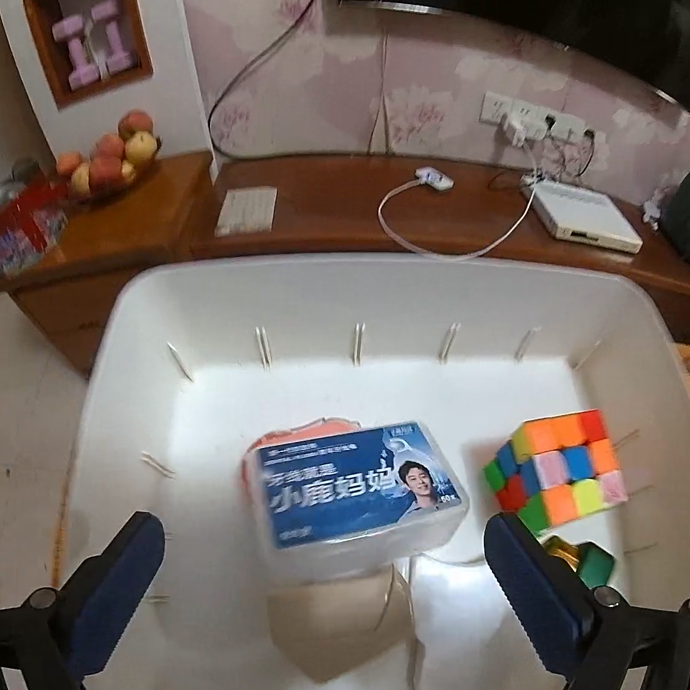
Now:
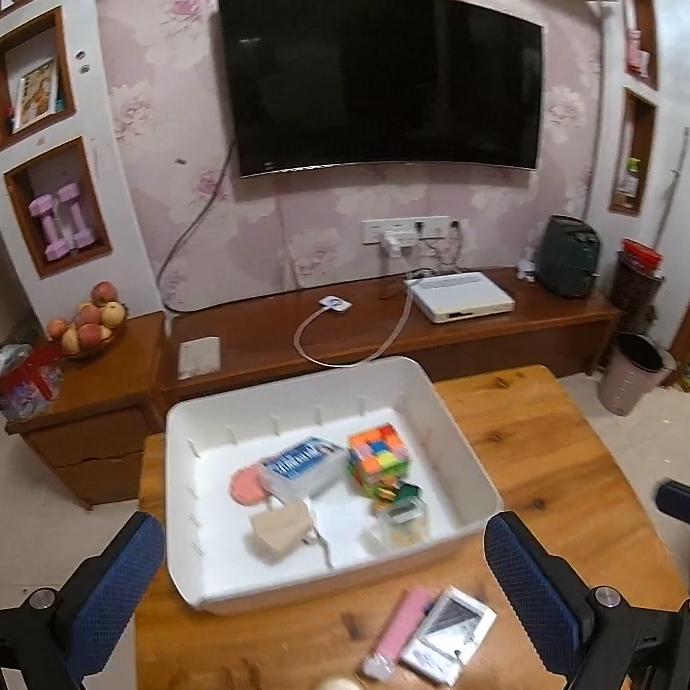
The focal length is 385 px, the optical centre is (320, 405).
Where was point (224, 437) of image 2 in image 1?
[246, 348]
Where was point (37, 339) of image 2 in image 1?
[37, 176]
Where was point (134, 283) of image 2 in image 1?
[176, 115]
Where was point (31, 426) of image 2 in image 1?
[19, 284]
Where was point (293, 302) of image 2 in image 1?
[380, 167]
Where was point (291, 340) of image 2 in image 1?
[372, 210]
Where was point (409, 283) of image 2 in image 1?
[527, 181]
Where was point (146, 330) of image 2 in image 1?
[182, 172]
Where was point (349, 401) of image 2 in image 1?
[510, 330]
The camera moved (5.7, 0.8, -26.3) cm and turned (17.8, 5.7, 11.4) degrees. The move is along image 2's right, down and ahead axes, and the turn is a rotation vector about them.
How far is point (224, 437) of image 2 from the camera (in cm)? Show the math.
In image 1: (246, 348)
Lens distortion: small
Without the rotation = (246, 348) rotated by (-17.8, -5.7, -11.4) degrees = (206, 488)
Disparity in y = 488 − 437 = 51 px
Pixels from centre = 488 − 405 = 83 px
Depth = (focal length × move down − pixels from centre × move ahead) / disparity = (385 × 0.8 − 83 × (-26.3)) / 51 = (308 − (-2182.9)) / 51 = 2490.9 / 51 = 48.8 cm
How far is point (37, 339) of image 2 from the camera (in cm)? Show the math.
In image 1: (37, 176)
Lens distortion: too large to triangulate
Depth by eye ≈ 82.7 cm
